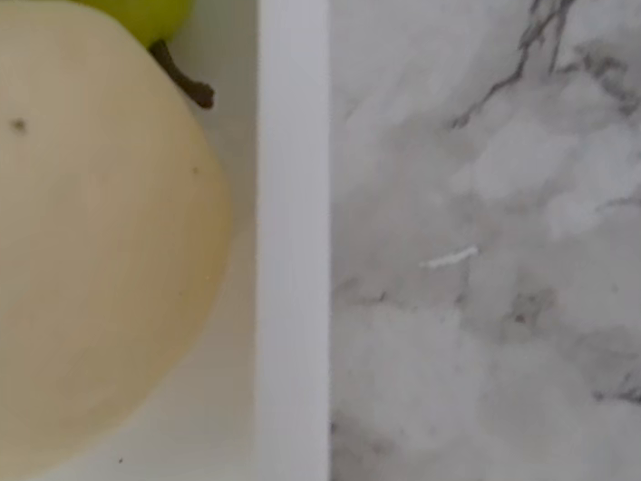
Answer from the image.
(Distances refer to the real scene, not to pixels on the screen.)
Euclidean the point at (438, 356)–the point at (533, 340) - 2.0 cm
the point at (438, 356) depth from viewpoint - 13.5 cm
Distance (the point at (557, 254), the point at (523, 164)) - 2.0 cm
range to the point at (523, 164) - 14.1 cm
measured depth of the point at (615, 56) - 14.3 cm
